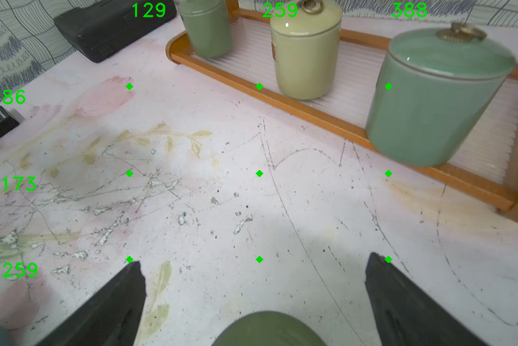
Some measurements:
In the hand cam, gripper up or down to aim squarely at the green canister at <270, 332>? Down.
